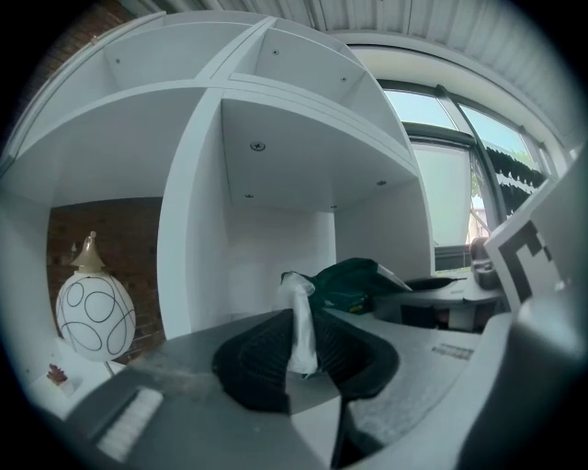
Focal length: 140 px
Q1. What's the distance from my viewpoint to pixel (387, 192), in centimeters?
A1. I'd estimate 21cm.

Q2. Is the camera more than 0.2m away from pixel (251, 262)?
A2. yes

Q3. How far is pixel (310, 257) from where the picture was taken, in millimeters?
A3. About 326mm from the camera.

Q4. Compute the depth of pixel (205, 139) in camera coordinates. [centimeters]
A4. Somewhere near 6cm.

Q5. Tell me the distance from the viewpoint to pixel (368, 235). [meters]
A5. It's 0.25m away.

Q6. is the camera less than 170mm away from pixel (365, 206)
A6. no

